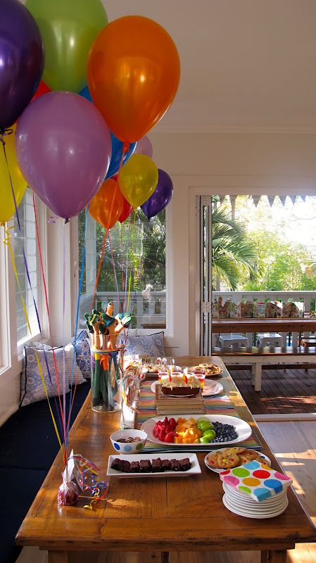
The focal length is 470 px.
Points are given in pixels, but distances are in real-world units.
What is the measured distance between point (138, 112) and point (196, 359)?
1.98m

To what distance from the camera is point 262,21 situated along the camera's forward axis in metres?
2.47

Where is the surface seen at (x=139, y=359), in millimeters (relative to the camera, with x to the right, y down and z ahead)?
(-113, 480, 2906)

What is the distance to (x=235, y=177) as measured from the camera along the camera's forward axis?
413cm

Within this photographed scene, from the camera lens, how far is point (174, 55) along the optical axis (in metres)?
1.38

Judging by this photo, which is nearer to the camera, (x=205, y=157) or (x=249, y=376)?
(x=205, y=157)

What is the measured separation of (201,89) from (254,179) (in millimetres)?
1014

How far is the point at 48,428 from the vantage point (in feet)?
8.61

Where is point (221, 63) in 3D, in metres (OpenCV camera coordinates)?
(0.40, -1.39, 2.99)

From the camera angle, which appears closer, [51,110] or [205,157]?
[51,110]

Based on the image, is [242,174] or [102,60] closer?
[102,60]

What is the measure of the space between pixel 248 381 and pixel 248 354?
1.83 ft

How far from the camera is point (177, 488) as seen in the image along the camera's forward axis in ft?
4.70

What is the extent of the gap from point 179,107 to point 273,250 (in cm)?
597

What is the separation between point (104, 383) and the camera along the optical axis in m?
2.11

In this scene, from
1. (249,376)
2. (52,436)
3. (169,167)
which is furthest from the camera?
(249,376)

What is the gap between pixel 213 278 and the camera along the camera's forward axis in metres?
7.87

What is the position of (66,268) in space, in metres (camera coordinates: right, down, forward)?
(-0.77, -0.11, 3.97)

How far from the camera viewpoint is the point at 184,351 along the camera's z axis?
4.21m

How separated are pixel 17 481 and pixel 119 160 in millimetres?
1434

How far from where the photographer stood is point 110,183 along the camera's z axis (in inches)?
92.7

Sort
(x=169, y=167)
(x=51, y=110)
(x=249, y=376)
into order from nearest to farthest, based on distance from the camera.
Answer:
(x=51, y=110), (x=169, y=167), (x=249, y=376)

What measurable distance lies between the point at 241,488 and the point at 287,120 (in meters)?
3.50
